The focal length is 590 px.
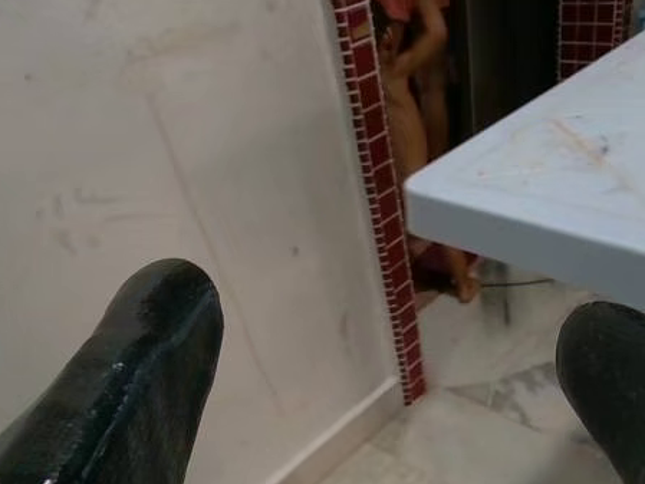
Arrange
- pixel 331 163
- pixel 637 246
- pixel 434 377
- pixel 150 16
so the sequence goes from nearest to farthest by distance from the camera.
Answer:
pixel 637 246, pixel 150 16, pixel 331 163, pixel 434 377

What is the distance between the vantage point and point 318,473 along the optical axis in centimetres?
107.2

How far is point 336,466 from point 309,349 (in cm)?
27.1

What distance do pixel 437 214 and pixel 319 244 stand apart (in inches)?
20.01

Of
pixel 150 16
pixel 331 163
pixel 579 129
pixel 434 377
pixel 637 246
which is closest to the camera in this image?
pixel 637 246

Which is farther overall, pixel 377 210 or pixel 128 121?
pixel 377 210

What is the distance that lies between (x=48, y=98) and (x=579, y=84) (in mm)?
563

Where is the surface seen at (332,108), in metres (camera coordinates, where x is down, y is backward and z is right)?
(-0.205, -0.919, 0.017)

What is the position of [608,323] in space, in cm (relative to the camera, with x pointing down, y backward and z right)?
(1.3, -9.0, 4.6)

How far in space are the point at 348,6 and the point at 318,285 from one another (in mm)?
429

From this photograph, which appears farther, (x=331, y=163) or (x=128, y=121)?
(x=331, y=163)

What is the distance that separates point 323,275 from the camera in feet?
3.210

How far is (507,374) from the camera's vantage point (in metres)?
1.212

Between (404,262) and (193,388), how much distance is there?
3.263ft

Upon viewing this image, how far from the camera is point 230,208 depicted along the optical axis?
0.849m

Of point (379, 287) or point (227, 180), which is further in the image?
point (379, 287)

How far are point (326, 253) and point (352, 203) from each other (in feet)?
0.311

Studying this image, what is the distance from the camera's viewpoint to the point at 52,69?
2.182 ft

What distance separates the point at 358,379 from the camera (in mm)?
1100

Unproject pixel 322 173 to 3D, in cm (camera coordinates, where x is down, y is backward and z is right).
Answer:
(-10.7, -93.2, 0.1)

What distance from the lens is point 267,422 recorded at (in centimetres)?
97.3

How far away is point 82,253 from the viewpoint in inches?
28.84

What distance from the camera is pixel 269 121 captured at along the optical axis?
0.863 m
